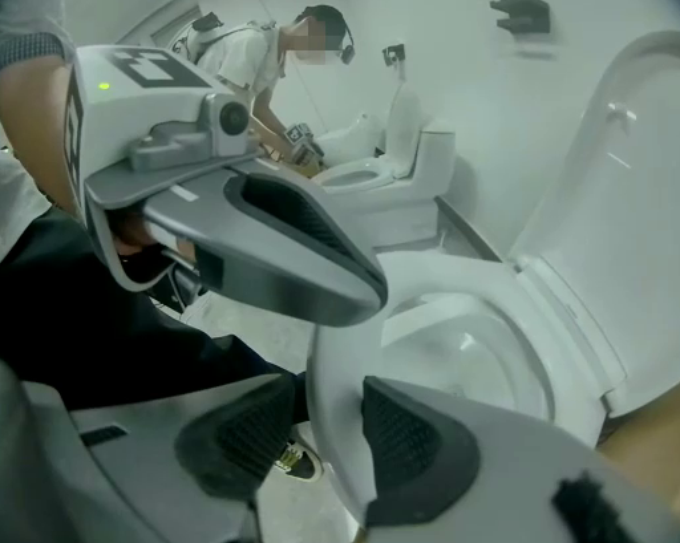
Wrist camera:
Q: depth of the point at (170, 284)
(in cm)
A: About 11.5 cm from the camera.
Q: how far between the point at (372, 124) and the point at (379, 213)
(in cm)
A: 115.2 cm or so.
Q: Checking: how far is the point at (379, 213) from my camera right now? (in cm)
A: 98.5 cm.
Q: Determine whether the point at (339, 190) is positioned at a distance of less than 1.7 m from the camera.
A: yep
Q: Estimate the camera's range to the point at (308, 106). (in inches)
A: Estimated at 72.5 in.
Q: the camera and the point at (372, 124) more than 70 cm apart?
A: yep
